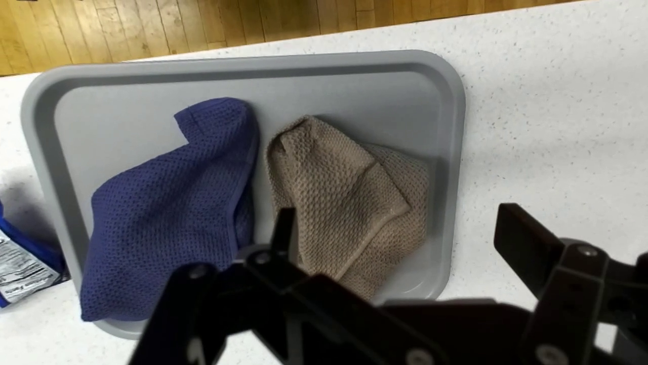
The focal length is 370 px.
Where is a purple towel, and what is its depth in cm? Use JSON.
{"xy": [174, 211], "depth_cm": 35.5}
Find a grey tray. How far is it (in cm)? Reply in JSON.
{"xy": [99, 125], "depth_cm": 35.5}
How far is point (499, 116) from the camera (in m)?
0.391
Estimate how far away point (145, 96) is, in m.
0.349
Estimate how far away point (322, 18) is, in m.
1.167
